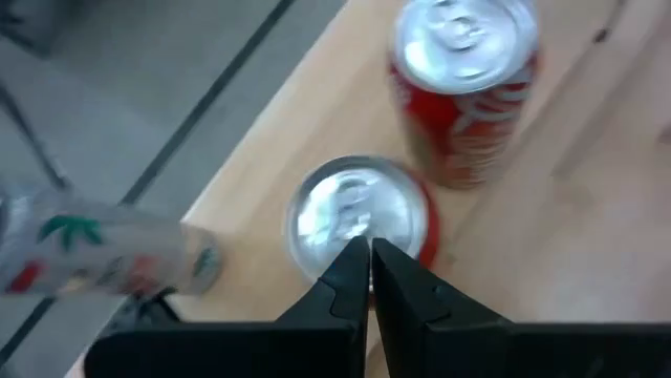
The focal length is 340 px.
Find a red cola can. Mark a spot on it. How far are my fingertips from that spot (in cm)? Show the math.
Where the fingertips would meet: at (369, 251), depth ≈ 11.0 cm
Red cola can: at (464, 45), depth ≈ 13.0 cm
Forward = object depth − fingertip depth = 13.0 − 11.0 = 2.0 cm
Right of the fingertips ≈ 3.9 cm
Down from the fingertips ≈ -7.6 cm
Straight-line distance = √(forward² + right² + down²) = √(2.0² + 3.9² + (-7.6)²) = 8.8 cm
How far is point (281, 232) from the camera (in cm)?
27.4
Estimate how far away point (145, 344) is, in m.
0.035
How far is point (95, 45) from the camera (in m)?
2.002
